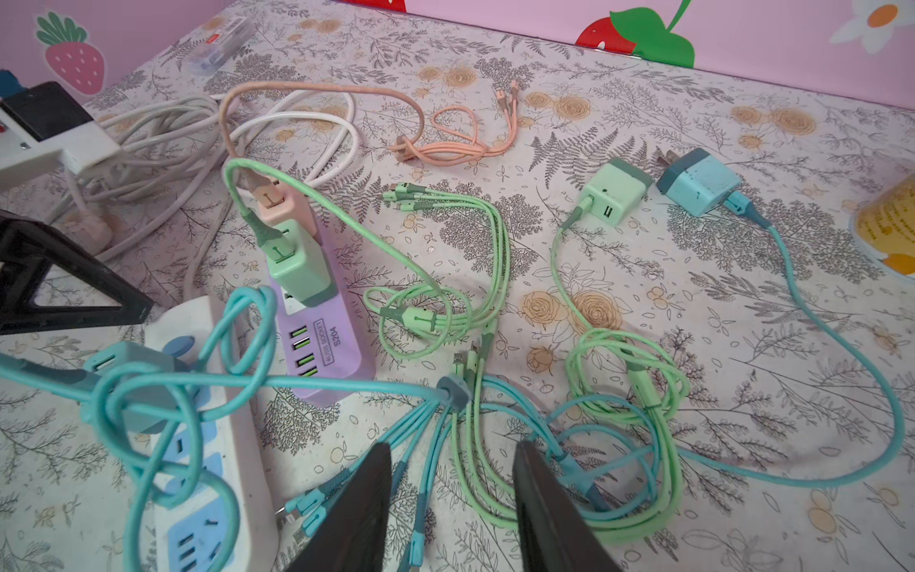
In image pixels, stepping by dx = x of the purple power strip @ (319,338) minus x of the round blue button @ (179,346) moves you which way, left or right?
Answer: right
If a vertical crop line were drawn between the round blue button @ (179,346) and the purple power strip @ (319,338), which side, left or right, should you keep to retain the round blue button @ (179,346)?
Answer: left
